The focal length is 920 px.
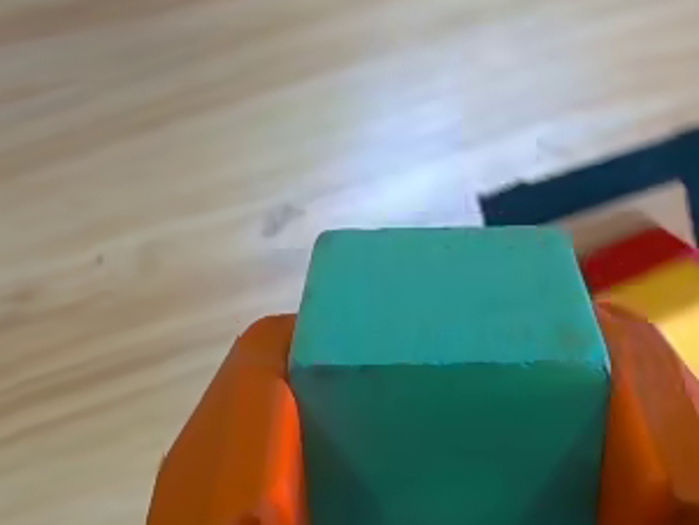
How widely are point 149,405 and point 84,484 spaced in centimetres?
4.5

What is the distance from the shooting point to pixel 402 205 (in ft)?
1.181

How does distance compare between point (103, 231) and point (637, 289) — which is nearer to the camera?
point (637, 289)

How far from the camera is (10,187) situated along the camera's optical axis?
347 millimetres

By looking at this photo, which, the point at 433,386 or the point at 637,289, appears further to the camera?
the point at 637,289

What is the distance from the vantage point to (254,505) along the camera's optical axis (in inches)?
3.79

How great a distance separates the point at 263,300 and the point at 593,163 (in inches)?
5.58

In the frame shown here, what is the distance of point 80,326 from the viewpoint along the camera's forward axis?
36.2 cm

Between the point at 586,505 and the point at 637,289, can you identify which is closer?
the point at 586,505

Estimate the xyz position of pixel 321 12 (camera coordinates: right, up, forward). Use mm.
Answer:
(-10, 91, 339)

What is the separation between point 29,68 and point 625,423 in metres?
0.288

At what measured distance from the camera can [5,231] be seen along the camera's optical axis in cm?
35.1

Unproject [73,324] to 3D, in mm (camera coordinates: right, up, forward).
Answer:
(-108, -24, 362)

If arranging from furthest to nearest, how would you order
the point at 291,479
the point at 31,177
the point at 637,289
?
the point at 31,177, the point at 637,289, the point at 291,479

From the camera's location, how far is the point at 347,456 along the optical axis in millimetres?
118

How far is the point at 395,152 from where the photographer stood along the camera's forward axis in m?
0.354

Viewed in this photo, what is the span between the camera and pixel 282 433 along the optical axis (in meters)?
0.108

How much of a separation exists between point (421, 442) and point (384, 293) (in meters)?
0.021

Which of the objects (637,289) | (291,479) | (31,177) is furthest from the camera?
(31,177)

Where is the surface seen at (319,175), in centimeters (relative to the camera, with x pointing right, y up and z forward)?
(-1.1, 3.3, 35.4)

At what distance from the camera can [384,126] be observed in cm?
35.1

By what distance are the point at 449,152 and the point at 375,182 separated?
31mm

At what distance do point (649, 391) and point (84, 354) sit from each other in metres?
0.294
